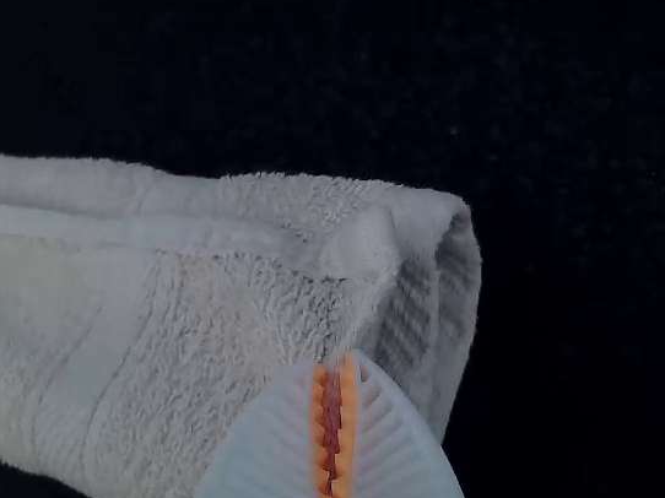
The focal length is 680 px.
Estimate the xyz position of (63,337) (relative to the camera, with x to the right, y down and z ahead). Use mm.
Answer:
(-67, 22, 157)

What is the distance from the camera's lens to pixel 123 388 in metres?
0.14

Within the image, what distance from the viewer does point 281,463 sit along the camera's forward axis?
0.11 m

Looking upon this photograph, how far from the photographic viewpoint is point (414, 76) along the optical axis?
17.8 cm

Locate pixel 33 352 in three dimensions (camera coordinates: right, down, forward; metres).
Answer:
(-0.077, 0.026, 0.158)

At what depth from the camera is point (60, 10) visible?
0.25 meters

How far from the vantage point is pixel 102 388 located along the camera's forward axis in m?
0.15

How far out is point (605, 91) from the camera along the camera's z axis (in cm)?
15.7

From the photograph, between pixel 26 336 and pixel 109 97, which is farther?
pixel 109 97

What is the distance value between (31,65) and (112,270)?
139 mm

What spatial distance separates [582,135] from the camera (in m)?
0.16

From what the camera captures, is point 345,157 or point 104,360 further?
point 345,157

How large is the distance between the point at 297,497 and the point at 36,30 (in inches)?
9.29

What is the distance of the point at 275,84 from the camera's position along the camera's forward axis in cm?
19.4

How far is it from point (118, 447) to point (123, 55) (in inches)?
5.65

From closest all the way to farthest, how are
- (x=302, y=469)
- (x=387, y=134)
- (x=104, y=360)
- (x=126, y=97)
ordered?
(x=302, y=469) → (x=104, y=360) → (x=387, y=134) → (x=126, y=97)

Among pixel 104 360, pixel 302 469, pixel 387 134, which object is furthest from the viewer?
pixel 387 134

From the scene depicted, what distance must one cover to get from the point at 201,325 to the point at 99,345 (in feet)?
0.10

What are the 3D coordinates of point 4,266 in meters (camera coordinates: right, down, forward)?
(-0.092, 0.005, 0.171)

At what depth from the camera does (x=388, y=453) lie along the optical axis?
10.6 cm

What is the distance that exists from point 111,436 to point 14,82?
6.94 inches

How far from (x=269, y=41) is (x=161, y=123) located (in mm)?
43

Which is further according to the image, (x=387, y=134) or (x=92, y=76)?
(x=92, y=76)
